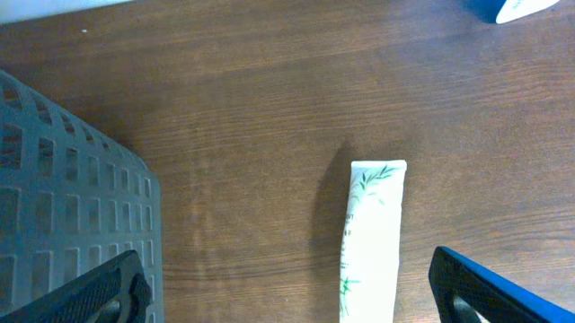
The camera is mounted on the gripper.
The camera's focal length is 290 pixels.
[INFO] sideways offset of the tube at pixel (370, 245) from fingertips: Right 8 centimetres.
[INFO] the grey perforated basket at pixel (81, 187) L/R of the fingertips: Left.
[INFO] the grey perforated basket depth (from camera): 22 centimetres.
